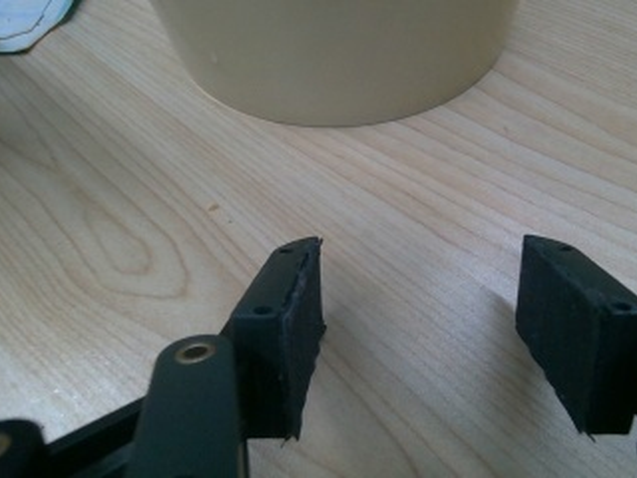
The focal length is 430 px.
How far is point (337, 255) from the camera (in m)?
0.119
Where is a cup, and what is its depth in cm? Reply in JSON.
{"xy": [305, 62], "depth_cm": 12.2}
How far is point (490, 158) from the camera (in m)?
0.137
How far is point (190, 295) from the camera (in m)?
0.113
